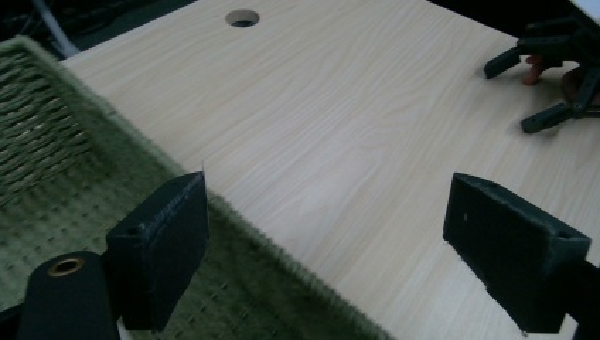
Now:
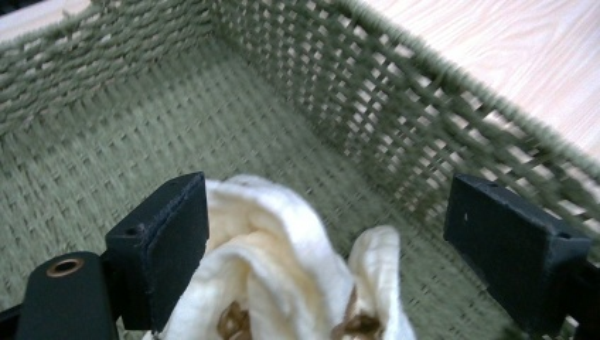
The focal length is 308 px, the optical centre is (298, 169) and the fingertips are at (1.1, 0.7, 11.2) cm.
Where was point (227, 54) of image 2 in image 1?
[109, 170]
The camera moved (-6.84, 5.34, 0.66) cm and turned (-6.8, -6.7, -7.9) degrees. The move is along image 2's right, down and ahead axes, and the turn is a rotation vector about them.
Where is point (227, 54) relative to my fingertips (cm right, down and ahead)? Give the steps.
Match in image 1: (109, 170)
Lens distortion: small
With the camera's turn undone = (109, 170) rotated by (6.8, 6.7, 7.9) degrees = (158, 112)
Parallax in x = 158 - 227 = -69 px
Pixels from centre = 158 - 298 = -140 px
Depth = (focal length * move right - pixels from centre * move ahead) / parallax = (308 * (-6.84) - (-140) * 0.66) / (-69) = (-2106.72 - (-92.4)) / (-69) = -2014.32 / (-69) = 29.2 cm
Right of the camera: about -6.9 cm
Down from the camera: about -11.0 cm
From the fingertips = (right, down, depth) - fingertips = (-6.9, -11.0, 29.2) - (1.1, 0.7, 11.2) = (-8.0, -11.7, 18.0) cm
Between the fingers? no
